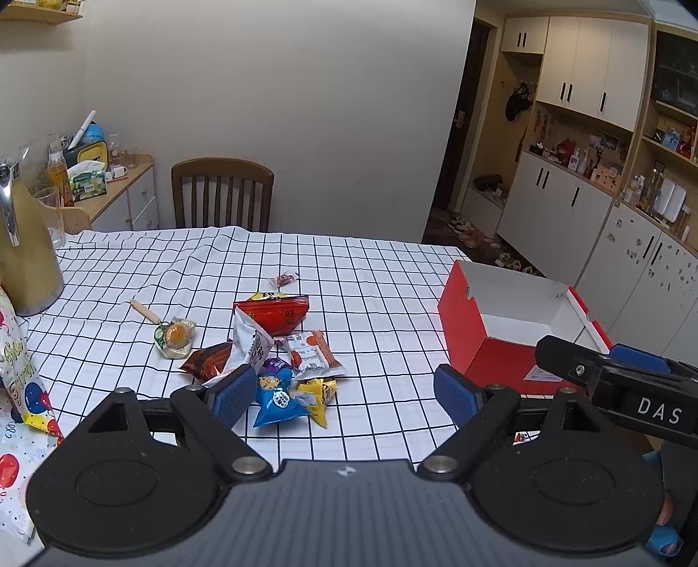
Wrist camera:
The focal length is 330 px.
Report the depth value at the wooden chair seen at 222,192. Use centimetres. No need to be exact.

Looks like 124 cm.

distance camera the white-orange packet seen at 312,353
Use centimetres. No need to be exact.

About 42 cm.

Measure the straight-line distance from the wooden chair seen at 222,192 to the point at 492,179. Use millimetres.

Close to 2586 mm.

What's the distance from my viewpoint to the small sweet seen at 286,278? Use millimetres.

Depth: 592 mm.

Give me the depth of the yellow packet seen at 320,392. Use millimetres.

Around 357 mm.

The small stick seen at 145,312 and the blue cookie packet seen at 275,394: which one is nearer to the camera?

The blue cookie packet is nearer.

